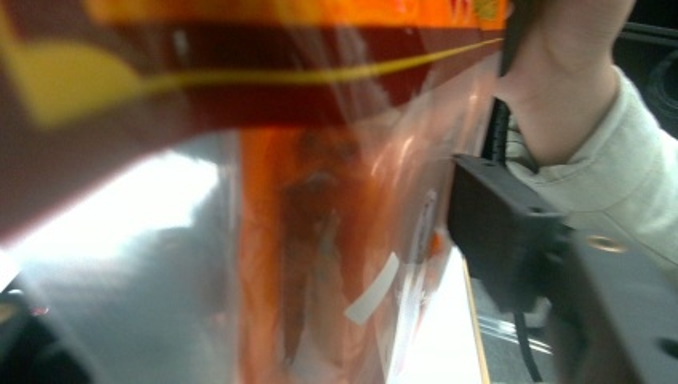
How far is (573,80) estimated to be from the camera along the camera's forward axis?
215 mm

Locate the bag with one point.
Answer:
(320, 199)

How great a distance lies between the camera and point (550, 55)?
20.4 centimetres

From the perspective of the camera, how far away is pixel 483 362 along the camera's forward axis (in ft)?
0.947

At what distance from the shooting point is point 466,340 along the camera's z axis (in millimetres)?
306

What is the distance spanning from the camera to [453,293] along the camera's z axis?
367 mm

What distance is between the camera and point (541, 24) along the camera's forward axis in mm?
195
